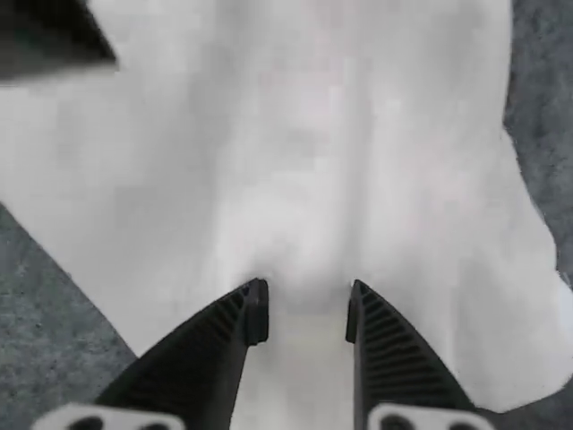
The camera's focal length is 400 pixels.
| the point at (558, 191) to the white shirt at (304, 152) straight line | 10.3 cm |
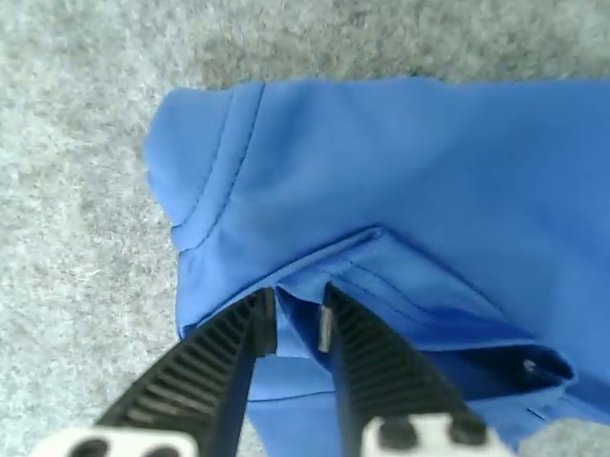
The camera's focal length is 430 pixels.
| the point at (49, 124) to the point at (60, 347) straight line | 9.1 cm |
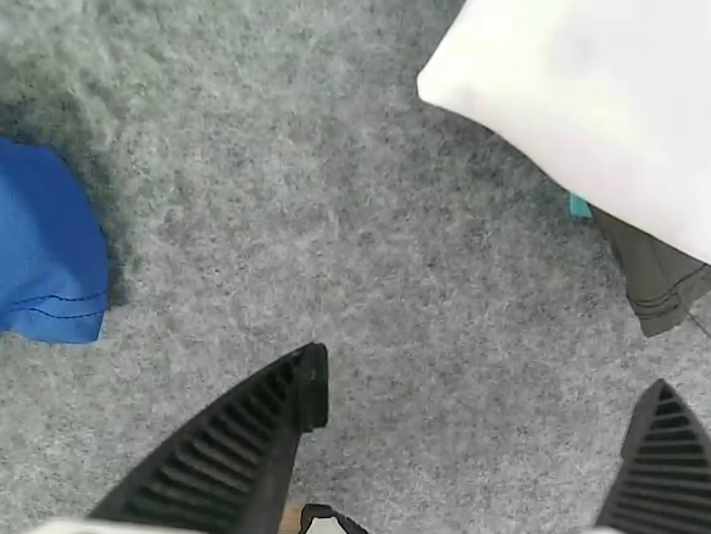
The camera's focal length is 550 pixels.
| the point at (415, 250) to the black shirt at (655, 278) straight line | 7.8 cm |
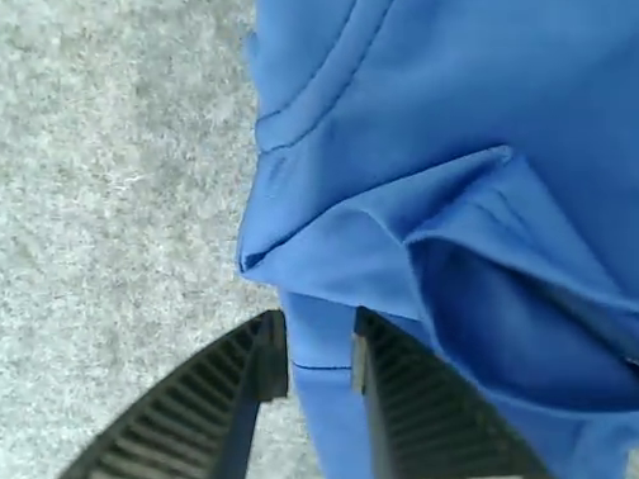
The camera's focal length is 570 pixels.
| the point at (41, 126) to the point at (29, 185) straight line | 1.8 cm |
